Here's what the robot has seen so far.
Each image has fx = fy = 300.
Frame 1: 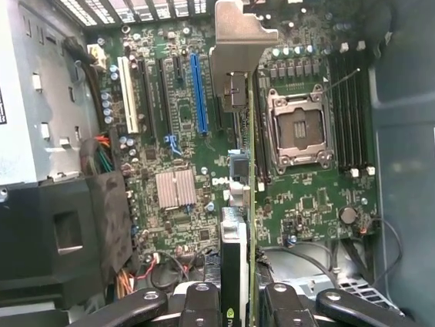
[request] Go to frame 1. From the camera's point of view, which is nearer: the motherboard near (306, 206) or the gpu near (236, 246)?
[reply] The gpu
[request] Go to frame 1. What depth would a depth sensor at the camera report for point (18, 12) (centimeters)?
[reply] 22.8 centimetres
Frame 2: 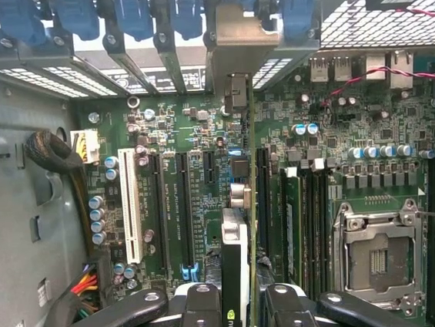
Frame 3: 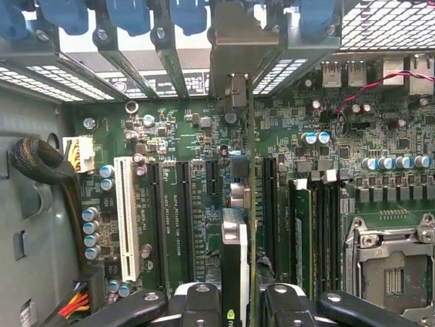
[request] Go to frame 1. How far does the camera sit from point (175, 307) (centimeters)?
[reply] 10.0 centimetres
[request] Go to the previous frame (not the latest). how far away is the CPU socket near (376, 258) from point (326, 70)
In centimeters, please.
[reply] 15.8 centimetres
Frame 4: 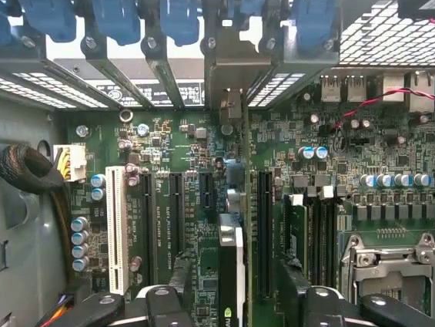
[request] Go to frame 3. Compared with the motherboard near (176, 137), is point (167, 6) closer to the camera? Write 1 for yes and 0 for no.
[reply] 1
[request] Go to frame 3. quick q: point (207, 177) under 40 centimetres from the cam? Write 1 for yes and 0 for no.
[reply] 1
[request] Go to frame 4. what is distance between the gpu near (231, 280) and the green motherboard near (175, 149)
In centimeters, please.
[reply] 10.2 centimetres
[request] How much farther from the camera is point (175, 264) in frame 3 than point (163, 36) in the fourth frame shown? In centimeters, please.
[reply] 11.9 centimetres
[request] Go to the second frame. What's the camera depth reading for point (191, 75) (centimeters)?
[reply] 17.6 centimetres
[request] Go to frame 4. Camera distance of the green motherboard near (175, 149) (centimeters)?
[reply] 21.3 centimetres
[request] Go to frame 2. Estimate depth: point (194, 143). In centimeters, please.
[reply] 23.5 centimetres
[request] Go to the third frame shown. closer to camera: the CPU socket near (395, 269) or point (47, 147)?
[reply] Point (47, 147)
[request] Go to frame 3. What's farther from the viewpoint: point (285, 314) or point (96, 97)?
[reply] Point (96, 97)
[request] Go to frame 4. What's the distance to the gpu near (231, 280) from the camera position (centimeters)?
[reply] 14.4 centimetres
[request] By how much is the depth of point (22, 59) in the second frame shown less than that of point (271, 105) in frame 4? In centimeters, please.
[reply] 7.5 centimetres
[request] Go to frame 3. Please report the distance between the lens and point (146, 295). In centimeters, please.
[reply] 9.8 centimetres
